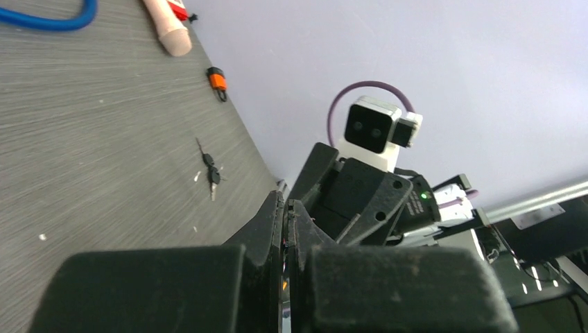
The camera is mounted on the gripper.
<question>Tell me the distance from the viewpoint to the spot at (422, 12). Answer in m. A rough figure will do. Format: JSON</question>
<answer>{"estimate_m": 0.63}</answer>
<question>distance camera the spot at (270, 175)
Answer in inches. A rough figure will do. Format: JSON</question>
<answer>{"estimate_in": 30}</answer>
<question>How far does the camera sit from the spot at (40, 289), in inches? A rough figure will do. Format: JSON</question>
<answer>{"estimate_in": 9}</answer>
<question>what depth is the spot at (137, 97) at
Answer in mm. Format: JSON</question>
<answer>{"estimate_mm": 409}</answer>
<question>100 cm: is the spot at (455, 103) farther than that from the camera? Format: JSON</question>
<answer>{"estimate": false}</answer>
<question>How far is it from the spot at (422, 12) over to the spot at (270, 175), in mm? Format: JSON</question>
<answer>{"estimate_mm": 498}</answer>
